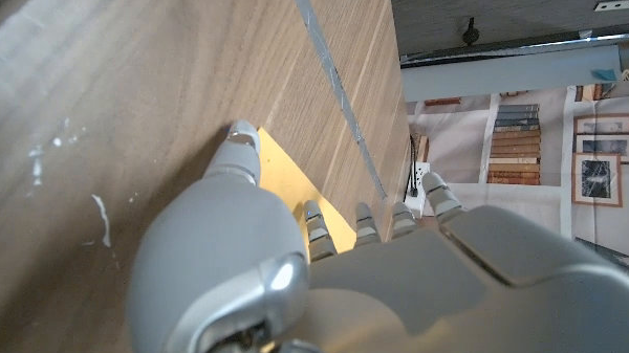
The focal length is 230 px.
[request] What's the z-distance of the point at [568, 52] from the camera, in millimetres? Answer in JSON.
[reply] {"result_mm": 1285}
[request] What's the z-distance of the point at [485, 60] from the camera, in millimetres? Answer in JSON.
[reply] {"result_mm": 1530}
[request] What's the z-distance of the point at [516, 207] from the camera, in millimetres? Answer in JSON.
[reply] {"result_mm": 571}
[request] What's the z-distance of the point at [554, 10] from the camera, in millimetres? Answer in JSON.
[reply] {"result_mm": 1251}
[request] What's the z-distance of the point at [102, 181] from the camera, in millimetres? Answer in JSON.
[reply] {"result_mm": 97}
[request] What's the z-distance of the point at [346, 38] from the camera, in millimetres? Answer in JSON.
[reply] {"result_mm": 264}
